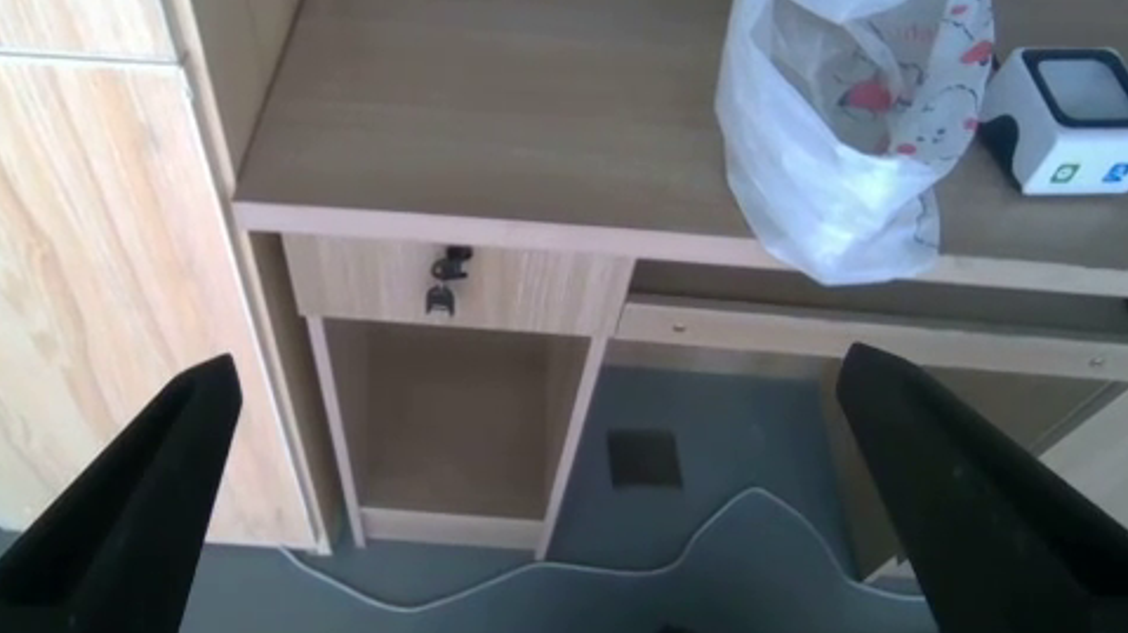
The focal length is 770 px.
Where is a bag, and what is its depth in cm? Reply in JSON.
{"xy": [858, 45], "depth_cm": 69.9}
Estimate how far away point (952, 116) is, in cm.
58.4
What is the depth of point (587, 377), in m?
0.786
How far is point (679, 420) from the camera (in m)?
1.289
